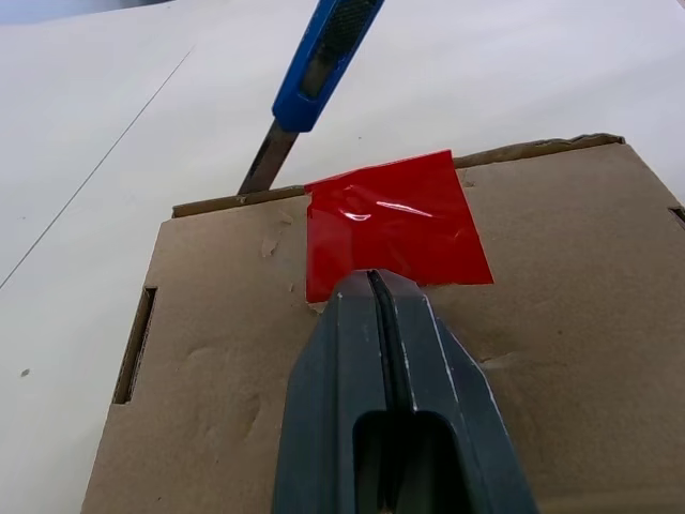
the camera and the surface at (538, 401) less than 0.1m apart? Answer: yes
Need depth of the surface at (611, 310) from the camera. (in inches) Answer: roughly 3.7in
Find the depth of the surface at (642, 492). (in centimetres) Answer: roughly 7.1cm
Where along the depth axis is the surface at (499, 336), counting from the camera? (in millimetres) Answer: roughly 95mm
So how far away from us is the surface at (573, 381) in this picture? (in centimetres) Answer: roughly 8.5cm
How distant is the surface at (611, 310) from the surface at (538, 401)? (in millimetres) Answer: roughly 29mm
